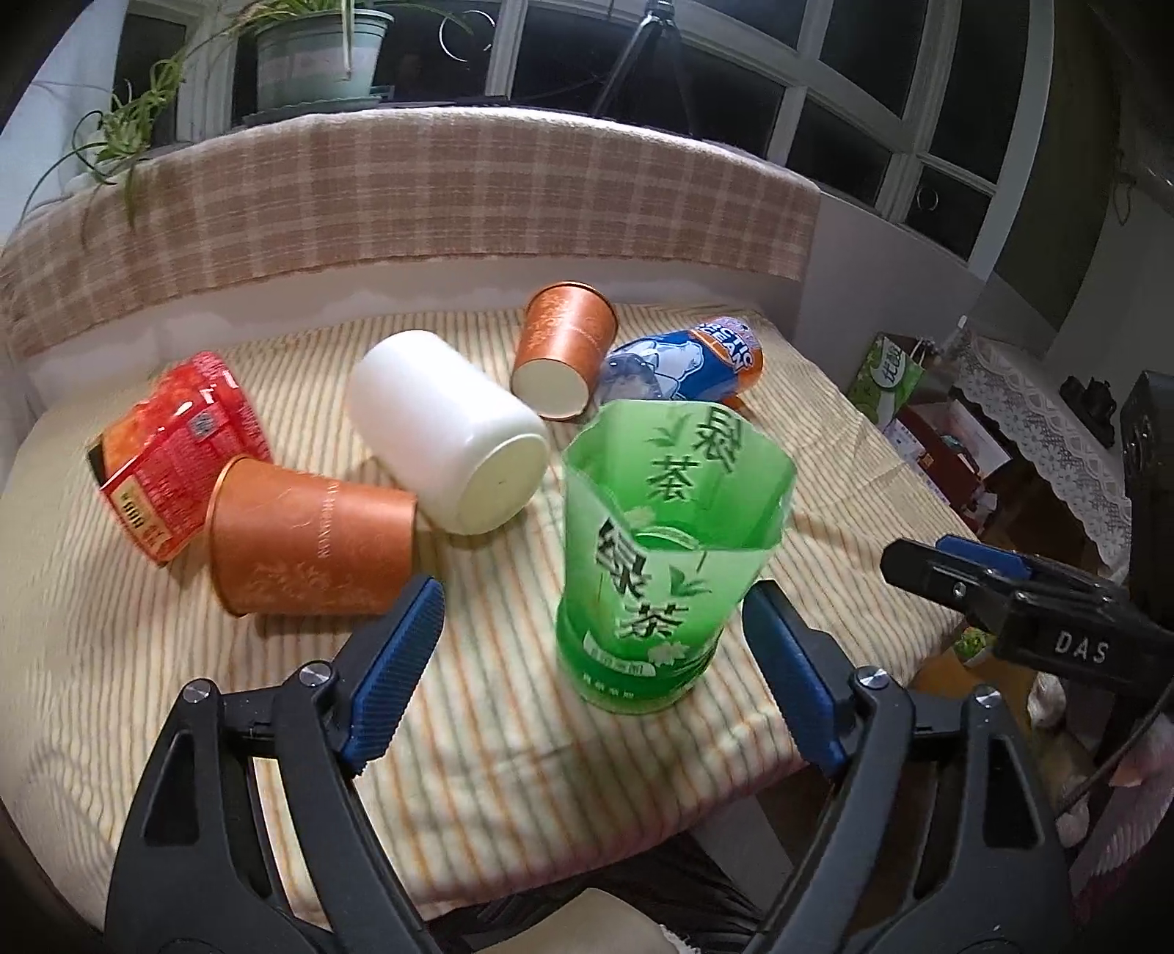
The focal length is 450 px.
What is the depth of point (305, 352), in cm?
31.8
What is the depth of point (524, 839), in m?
0.126
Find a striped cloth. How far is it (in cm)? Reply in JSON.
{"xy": [503, 783], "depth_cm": 14.3}
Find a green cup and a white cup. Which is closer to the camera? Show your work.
Green cup: at (679, 494), depth ≈ 15.2 cm
White cup: at (454, 439), depth ≈ 18.5 cm
Compare the depths: 15.2 < 18.5
Closer: green cup
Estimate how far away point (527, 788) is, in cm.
14.3
